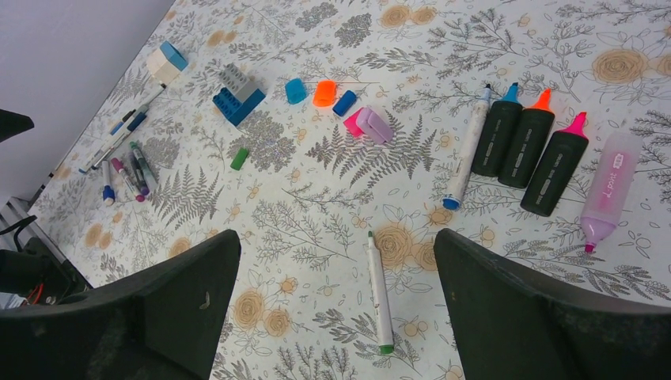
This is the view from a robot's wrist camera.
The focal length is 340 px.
<question>Determine whether the white pen at column 457, row 182 is within 81 mm of the end-effector fingertips. True or false?</question>
<answer>false</answer>
